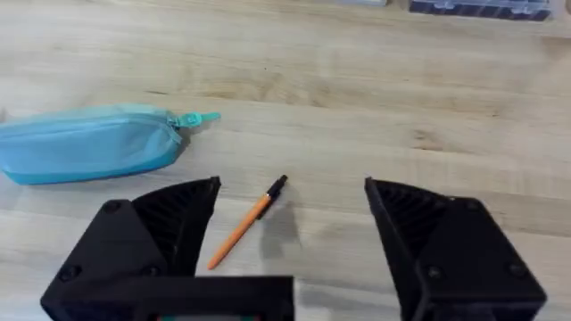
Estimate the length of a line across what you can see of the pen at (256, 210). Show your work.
True span ≈ 14.5 cm
Opposite edges: (210, 269), (285, 176)
Span in the image = √((285 - 210)² + (269 - 176)²) = 119 px
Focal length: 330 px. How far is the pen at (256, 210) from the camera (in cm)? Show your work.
Depth = focal length · true span / span in the image = 330 · 14.5 / 119 = 40.2 cm
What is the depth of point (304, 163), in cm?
42.4
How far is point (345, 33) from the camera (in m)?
0.468
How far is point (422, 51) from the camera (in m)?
0.456
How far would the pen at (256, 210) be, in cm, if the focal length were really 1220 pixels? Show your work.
Depth = focal length · true span / span in the image = 1220 · 14.5 / 119 = 148.7 cm
